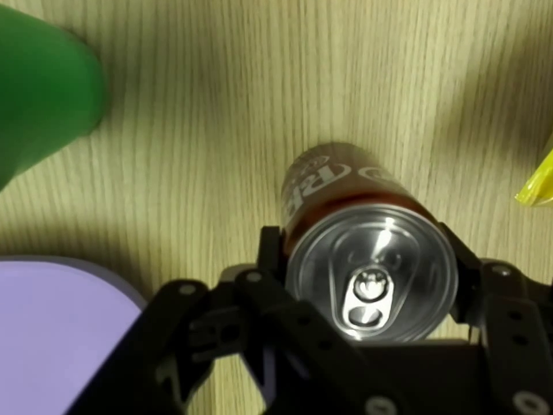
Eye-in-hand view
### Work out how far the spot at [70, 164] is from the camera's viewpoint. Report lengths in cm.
22.9 cm

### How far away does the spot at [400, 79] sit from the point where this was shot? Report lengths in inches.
8.3 in

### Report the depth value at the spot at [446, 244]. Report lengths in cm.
13.0 cm

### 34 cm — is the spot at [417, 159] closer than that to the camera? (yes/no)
yes

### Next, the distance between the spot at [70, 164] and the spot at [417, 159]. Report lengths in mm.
186 mm

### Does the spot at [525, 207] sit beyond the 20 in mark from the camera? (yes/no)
no

